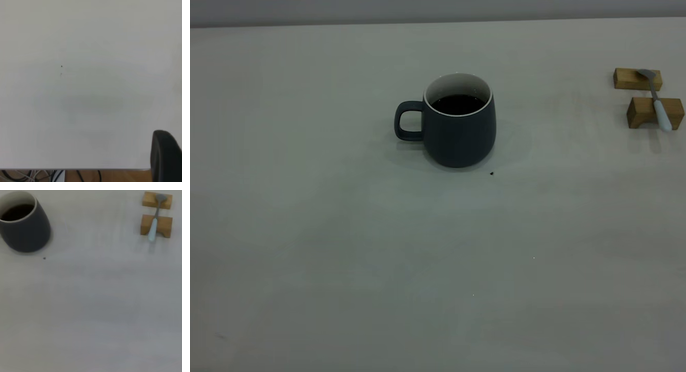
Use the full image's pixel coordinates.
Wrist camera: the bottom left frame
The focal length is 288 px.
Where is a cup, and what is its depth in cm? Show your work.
Pixel: (23, 226)
Edges: (1, 236), (42, 208)
Apparent size = √((42 − 1)² + (236 − 208)²) = 50 px
Real size ≈ 9.0 cm
Distance = focal length × real size ÷ apparent size = 288 × 9.0 ÷ 50 = 51.8 cm
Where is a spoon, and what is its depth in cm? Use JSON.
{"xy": [153, 228], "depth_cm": 56.0}
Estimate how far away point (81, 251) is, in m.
0.569
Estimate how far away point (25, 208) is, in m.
0.553
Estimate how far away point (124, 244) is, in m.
0.575
